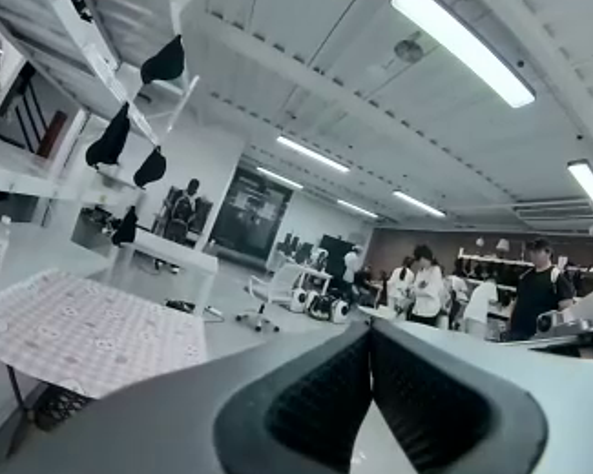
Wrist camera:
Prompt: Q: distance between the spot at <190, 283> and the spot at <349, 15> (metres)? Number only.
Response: 4.13

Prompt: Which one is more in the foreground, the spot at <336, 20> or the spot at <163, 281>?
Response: spot at <336, 20>

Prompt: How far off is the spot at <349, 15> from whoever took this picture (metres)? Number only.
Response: 1.64

